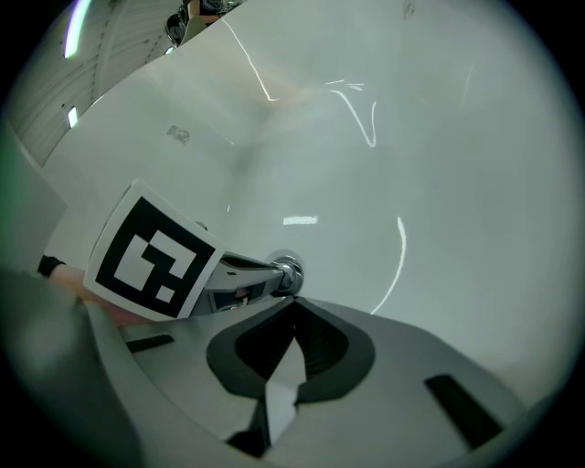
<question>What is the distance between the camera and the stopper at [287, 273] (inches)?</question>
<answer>Depth: 7.7 in.</answer>
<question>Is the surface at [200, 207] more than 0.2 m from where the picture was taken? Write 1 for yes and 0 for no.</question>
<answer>1</answer>
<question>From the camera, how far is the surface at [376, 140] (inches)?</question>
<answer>It's roughly 8.0 in from the lens.</answer>
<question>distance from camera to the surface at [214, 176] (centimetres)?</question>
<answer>Approximately 31.9 cm.</answer>
